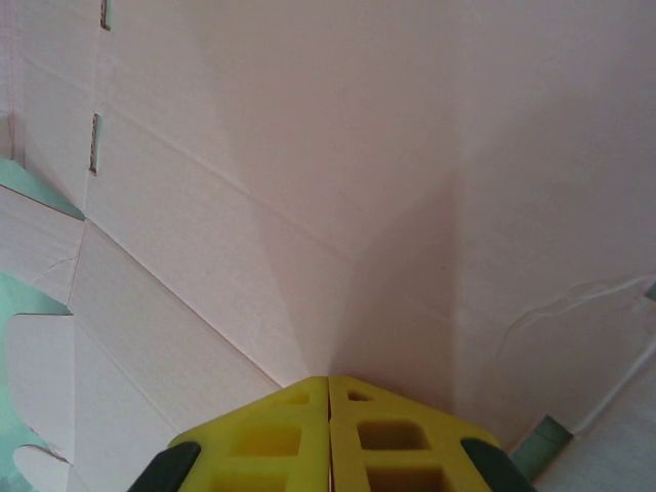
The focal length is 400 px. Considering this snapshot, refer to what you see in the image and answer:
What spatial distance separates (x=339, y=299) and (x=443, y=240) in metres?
0.027

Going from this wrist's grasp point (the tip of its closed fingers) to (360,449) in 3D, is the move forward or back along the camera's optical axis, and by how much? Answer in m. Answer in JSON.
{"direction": "back", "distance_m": 0.032}

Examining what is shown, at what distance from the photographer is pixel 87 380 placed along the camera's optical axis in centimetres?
16.9

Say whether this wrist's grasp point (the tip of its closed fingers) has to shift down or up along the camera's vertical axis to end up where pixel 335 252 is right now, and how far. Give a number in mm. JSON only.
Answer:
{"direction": "up", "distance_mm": 34}

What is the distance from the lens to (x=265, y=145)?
0.090 meters

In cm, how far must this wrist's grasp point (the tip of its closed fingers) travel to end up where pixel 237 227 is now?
4.7

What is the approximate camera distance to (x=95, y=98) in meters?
0.125

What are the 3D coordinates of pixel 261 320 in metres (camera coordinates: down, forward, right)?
(0.019, 0.102, -0.016)

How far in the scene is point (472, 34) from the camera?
0.206ft

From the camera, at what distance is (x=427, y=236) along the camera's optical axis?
0.074 metres

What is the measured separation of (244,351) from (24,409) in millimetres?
186

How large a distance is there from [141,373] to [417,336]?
0.108 metres

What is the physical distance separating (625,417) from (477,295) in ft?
0.092

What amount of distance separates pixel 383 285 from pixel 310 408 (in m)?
0.027

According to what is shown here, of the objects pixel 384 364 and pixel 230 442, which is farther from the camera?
pixel 384 364

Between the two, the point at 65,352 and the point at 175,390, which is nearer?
the point at 175,390

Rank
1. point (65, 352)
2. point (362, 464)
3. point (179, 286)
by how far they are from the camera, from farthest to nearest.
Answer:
point (65, 352) → point (179, 286) → point (362, 464)

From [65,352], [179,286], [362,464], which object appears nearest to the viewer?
[362,464]

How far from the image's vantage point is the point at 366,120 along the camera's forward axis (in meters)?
0.076

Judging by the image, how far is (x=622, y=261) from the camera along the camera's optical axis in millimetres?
58

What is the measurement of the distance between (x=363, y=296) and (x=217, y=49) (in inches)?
2.59

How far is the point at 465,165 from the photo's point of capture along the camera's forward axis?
0.221 feet

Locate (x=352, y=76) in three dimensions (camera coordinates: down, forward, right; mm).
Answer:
(-32, 76, 5)

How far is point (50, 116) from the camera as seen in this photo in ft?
0.467

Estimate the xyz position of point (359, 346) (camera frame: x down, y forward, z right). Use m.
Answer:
(0.021, 0.087, 0.008)

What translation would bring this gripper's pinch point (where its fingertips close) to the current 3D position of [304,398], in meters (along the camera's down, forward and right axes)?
(-0.005, -0.013, -0.005)

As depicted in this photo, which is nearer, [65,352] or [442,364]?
[442,364]
